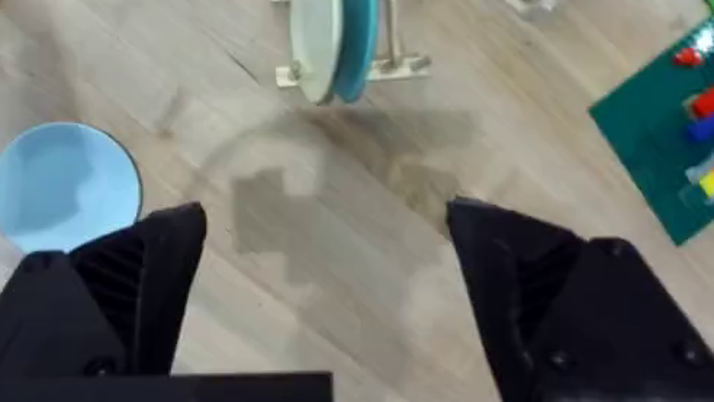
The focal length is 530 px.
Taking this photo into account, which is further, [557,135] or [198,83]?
[557,135]

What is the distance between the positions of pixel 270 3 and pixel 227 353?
30.1 centimetres

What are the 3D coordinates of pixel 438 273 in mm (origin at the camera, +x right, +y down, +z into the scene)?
(73, 65, 487)

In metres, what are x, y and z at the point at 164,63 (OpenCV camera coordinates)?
(-0.157, -0.113, 0.419)

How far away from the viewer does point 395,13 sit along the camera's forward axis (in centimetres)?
44.0

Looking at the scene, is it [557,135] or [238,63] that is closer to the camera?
[238,63]

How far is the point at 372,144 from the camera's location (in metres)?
0.46

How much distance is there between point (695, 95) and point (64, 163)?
0.55 metres

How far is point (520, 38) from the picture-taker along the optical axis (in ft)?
1.53

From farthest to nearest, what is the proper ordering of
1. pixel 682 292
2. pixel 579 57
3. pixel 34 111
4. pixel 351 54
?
pixel 682 292, pixel 579 57, pixel 34 111, pixel 351 54

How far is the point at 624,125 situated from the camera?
0.49 m

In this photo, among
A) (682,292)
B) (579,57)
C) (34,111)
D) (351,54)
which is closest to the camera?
(351,54)

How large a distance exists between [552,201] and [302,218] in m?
0.23

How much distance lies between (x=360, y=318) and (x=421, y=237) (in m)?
0.09

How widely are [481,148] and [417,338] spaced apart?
0.593 ft

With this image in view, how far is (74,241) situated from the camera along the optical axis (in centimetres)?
42.2

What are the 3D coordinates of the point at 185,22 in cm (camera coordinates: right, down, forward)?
(-14.0, -14.5, 41.7)

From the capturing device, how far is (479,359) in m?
0.51

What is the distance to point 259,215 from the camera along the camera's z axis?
0.45 meters

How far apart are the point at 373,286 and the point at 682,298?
0.30 meters

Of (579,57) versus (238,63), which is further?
(579,57)

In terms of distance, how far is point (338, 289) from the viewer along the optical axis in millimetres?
472

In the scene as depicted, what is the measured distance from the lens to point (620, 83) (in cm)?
48.8
